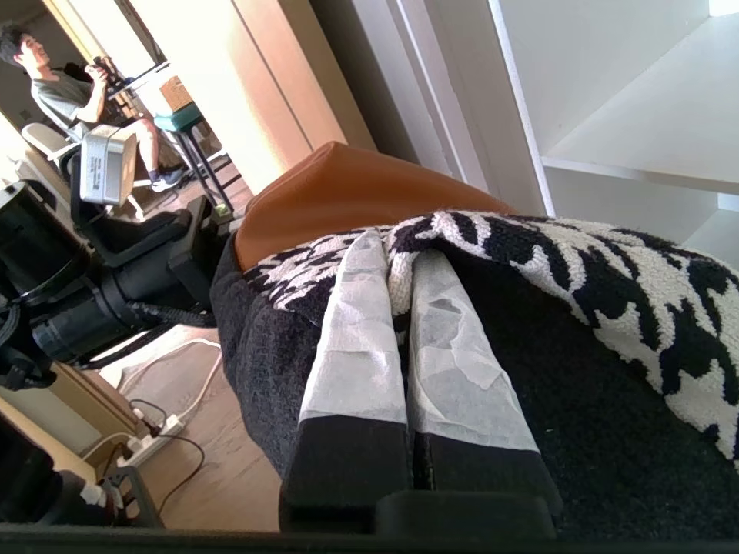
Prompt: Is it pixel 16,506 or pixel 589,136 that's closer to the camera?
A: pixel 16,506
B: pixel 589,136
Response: A

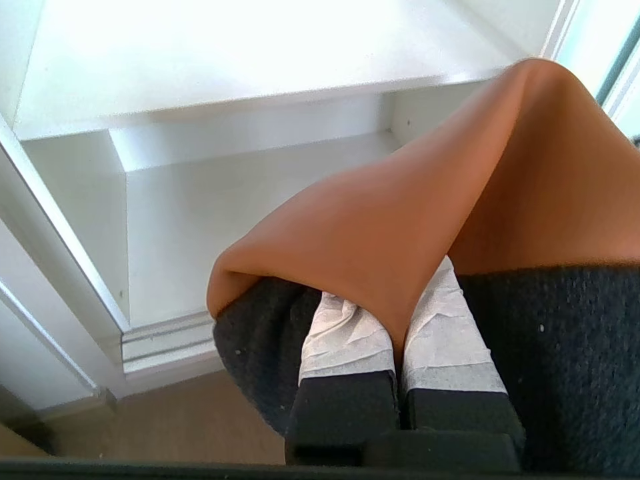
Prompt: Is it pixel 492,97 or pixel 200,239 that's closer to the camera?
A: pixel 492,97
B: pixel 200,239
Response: A

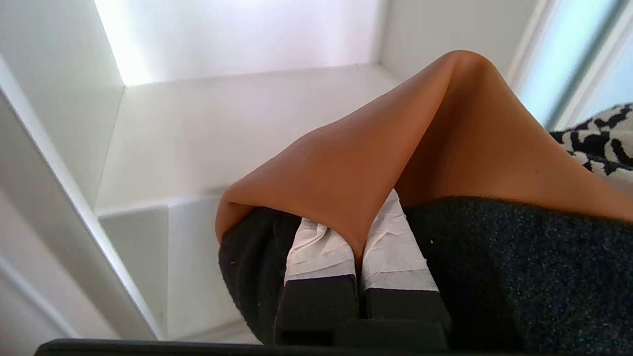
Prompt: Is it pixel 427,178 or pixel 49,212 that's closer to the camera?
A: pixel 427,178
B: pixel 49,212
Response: A

